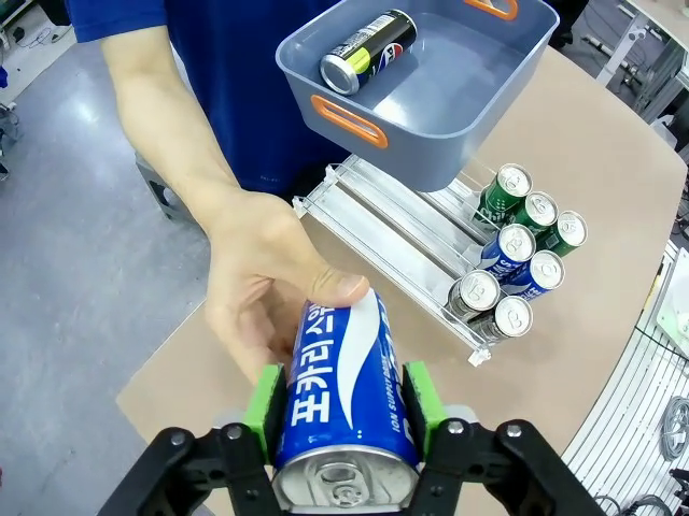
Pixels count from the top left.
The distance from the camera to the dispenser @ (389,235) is 24 inches.
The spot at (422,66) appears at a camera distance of 16 inches.
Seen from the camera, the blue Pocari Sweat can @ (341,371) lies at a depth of 5 inches.
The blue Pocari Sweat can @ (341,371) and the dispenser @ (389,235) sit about 19 inches from each other.
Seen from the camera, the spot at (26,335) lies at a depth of 54 inches.
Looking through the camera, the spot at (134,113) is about 12 inches away.
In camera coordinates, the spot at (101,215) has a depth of 62 inches.
